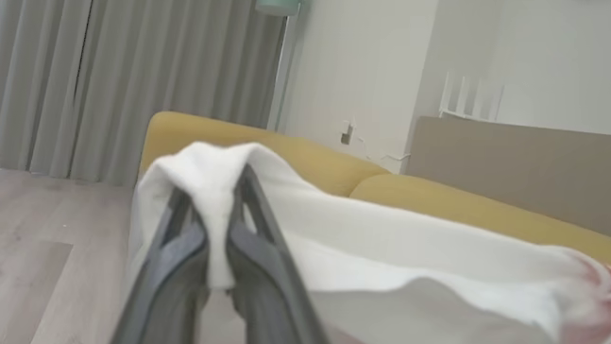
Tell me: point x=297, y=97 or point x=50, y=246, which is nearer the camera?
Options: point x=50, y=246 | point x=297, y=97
point x=50, y=246

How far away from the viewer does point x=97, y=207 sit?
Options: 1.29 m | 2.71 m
2.71 m

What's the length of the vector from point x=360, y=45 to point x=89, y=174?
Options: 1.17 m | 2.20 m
2.20 m

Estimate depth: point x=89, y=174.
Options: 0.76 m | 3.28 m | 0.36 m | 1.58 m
3.28 m

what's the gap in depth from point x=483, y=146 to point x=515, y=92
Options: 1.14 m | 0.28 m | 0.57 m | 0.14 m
0.28 m

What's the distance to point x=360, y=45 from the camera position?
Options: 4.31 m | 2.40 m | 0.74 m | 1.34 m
2.40 m

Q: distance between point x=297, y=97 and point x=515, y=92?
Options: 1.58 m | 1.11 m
1.58 m

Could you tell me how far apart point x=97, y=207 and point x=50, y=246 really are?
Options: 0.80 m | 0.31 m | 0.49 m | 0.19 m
0.80 m

